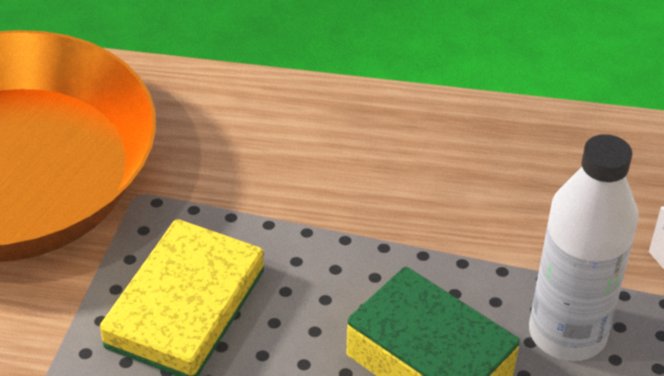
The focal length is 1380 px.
the spot at column 420, row 374 distance from lens (millimetres) = 920
the bottle at column 586, row 254 depth from viewpoint (millimetres) = 891
farther of the spot at column 60, row 23 and the sponge at column 182, row 299 = spot at column 60, row 23
